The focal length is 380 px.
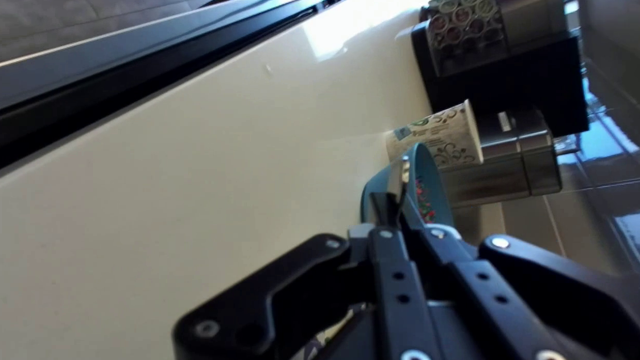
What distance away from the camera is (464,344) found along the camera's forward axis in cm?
8.2

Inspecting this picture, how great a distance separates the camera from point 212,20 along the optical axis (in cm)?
30.5

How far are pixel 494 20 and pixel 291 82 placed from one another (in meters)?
0.933

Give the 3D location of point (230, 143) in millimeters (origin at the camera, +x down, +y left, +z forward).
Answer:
(-22, 55, 230)

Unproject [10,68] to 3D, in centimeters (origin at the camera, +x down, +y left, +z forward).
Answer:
(-5.0, 13.8, 16.8)

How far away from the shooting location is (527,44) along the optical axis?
879 millimetres

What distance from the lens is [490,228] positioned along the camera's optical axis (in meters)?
0.904

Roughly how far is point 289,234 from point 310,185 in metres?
0.058

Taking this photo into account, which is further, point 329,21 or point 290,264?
point 329,21

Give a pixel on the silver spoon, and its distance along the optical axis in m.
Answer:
(397, 177), 0.155 m

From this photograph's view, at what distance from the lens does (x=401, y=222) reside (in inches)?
5.73

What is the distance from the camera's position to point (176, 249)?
0.179 metres

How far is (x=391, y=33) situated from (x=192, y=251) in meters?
0.658

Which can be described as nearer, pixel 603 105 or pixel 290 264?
pixel 290 264

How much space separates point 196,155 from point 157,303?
0.077 metres

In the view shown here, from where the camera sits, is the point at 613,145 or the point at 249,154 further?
the point at 613,145

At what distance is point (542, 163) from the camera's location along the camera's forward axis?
25.82 inches

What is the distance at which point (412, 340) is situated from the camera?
0.072m
